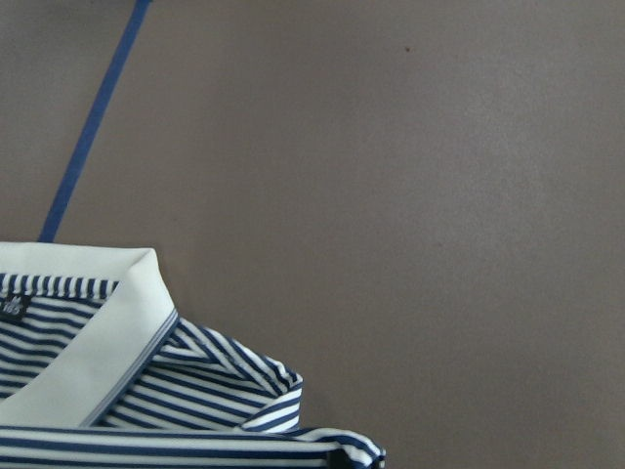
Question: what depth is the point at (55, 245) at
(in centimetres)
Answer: 25.8

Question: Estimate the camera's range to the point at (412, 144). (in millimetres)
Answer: 267

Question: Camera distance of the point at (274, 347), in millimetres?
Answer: 237

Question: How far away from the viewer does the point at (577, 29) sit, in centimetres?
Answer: 28.1

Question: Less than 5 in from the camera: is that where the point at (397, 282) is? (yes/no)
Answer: no

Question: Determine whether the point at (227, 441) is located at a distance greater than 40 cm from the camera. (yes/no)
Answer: no

